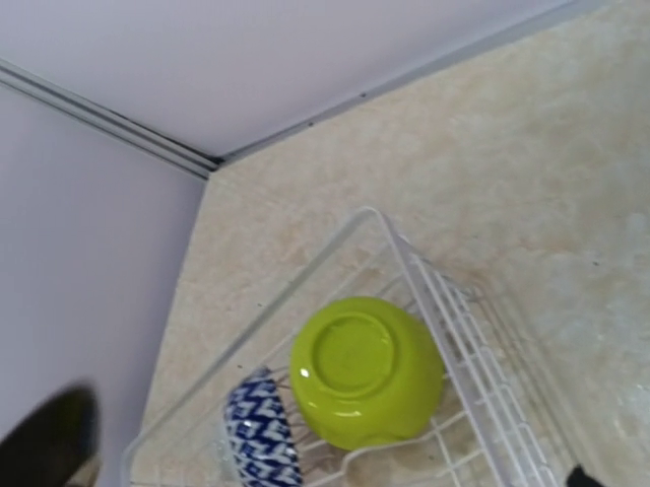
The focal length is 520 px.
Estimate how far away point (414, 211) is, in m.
0.476
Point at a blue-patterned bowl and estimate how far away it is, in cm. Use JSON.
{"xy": [265, 454], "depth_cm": 35.0}
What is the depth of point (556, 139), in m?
0.380
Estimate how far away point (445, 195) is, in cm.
45.3
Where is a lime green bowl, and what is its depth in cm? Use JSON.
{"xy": [367, 369], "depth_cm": 32.5}
